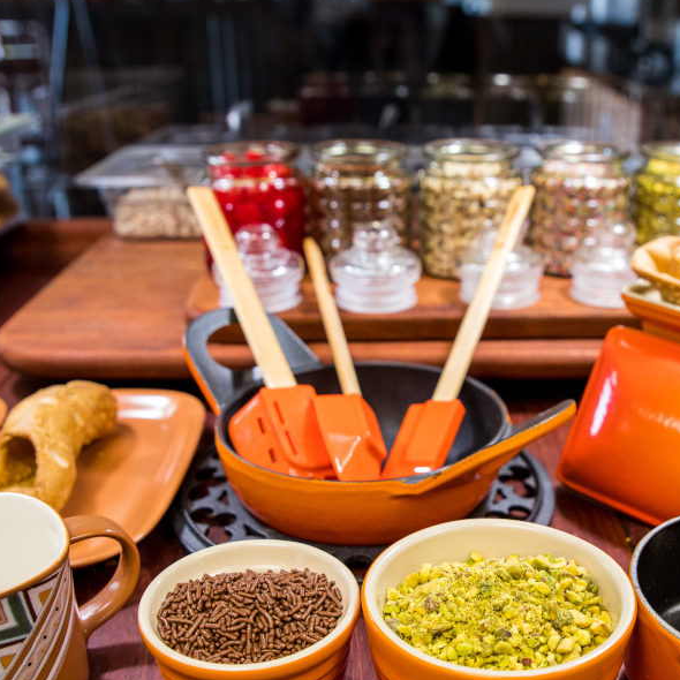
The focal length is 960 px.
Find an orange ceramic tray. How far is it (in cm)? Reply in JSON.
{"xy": [121, 468], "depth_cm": 52.6}
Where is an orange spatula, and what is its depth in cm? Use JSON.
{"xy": [445, 399], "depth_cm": 48.8}
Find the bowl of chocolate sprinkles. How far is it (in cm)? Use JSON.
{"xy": [252, 642], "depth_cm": 35.3}
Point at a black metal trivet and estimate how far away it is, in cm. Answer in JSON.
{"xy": [234, 522], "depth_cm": 47.7}
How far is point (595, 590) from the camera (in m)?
0.38
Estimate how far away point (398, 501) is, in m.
0.42
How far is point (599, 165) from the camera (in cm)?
69.7
